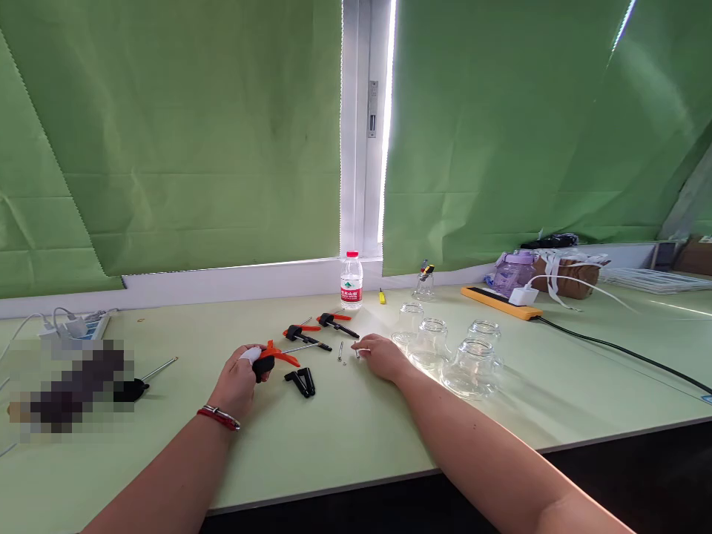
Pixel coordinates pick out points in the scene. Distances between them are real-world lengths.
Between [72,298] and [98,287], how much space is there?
0.379 ft

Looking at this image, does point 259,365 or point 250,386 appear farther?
point 259,365

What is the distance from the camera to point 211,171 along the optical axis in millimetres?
584

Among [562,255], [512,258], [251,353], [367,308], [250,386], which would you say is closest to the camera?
[250,386]

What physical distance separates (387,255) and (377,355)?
0.498 meters

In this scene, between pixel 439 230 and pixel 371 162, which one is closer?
pixel 371 162

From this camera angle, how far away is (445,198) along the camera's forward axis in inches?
33.56

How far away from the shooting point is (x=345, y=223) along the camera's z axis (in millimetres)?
851

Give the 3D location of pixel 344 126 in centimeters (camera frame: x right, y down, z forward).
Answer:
(-3.8, -55.7, 70.7)

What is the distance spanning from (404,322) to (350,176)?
2.019 feet

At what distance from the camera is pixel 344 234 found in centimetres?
85.8

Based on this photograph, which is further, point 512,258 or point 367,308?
point 512,258

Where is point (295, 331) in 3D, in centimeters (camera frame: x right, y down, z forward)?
(-13.9, 19.5, 52.6)

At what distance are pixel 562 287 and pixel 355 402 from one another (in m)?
0.839

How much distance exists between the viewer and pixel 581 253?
0.879 metres

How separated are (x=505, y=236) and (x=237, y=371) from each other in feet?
3.496

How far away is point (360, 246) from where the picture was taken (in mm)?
875

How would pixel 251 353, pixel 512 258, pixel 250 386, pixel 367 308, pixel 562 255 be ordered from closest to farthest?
pixel 250 386
pixel 251 353
pixel 367 308
pixel 512 258
pixel 562 255

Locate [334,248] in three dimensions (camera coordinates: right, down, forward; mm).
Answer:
(-77, -81, 792)

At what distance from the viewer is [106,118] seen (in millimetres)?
462

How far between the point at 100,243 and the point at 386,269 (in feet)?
2.807

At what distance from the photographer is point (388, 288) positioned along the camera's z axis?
2.844 feet

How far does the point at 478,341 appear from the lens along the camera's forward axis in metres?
0.397
